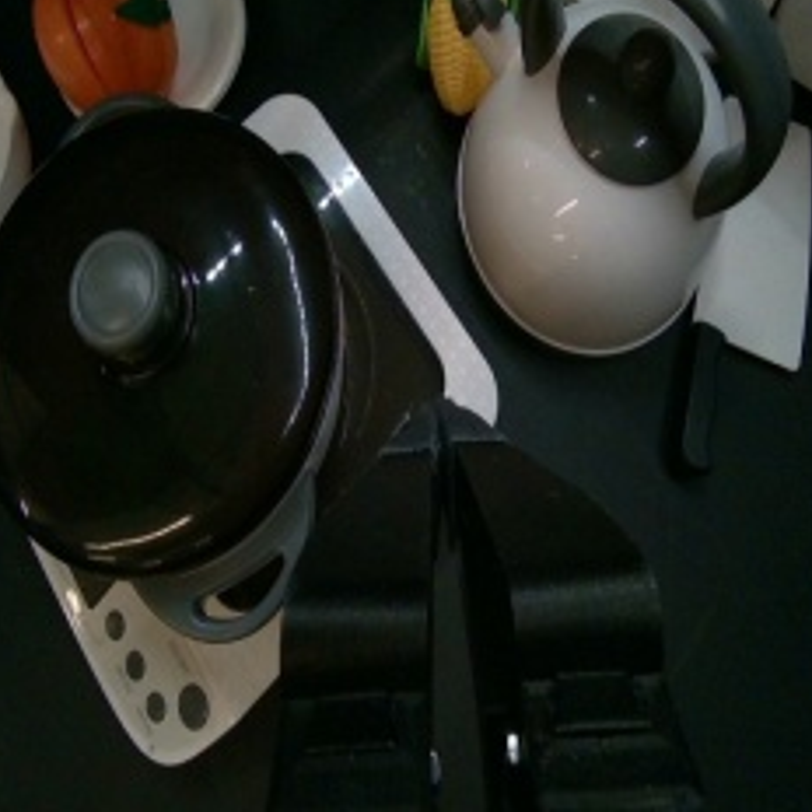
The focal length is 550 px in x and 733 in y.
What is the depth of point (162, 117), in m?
0.16
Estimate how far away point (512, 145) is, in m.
0.22
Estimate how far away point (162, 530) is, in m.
0.14
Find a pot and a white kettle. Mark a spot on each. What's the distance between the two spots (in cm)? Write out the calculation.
Pot: at (155, 337), depth ≈ 13.9 cm
White kettle: at (603, 155), depth ≈ 20.2 cm
Gap across the image ≈ 14.6 cm
Depth gap = 20.2 − 13.9 = 6.3 cm
Straight-line distance = √(gap across the image² + depth gap²) = √(14.6² + 6.3²) = 15.9 cm
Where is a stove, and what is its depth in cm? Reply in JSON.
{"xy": [173, 694], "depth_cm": 20.6}
